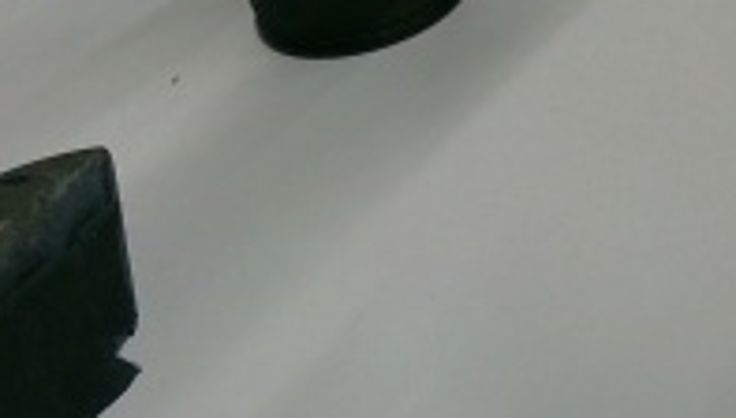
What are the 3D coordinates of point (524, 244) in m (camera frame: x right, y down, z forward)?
(0.038, 0.009, 0.195)

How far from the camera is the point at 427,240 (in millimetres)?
204

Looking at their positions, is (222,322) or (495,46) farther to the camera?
(495,46)

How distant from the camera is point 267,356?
19.0cm

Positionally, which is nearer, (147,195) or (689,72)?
(689,72)

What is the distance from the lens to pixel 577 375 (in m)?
0.163

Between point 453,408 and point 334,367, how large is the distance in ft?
0.101

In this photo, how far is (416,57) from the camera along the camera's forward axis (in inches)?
10.79

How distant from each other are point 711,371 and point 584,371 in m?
0.025

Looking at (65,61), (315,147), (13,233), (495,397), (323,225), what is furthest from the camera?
(65,61)

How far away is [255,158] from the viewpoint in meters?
0.253

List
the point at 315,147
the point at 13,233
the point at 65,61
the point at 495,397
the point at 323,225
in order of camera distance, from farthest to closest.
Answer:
the point at 65,61 > the point at 315,147 > the point at 323,225 > the point at 495,397 > the point at 13,233

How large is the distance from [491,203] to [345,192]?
43 mm

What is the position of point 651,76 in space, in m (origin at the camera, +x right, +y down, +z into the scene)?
(0.084, -0.039, 0.232)

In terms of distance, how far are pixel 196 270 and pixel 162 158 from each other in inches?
2.36

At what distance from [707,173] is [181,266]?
0.457 ft

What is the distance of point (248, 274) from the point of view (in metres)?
0.213

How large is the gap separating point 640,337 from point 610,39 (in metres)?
0.120

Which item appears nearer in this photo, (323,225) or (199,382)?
(199,382)

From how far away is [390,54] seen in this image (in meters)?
0.280

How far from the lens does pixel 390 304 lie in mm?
192

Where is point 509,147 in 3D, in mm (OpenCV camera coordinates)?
(40, -17, 224)

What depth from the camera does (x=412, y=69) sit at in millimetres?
269
